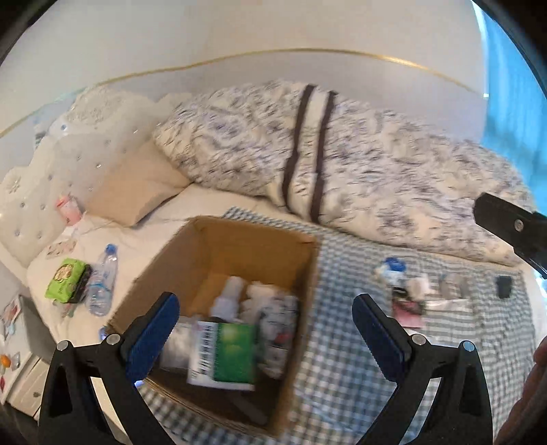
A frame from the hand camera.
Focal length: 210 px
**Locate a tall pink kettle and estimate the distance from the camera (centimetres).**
I can't spot any tall pink kettle.

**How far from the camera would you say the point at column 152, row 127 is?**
97.6 cm

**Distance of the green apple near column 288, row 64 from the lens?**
I can't spot any green apple.

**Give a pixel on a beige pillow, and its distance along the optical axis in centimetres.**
column 127, row 192, 61.9 cm

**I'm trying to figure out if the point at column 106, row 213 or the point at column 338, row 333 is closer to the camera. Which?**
The point at column 338, row 333

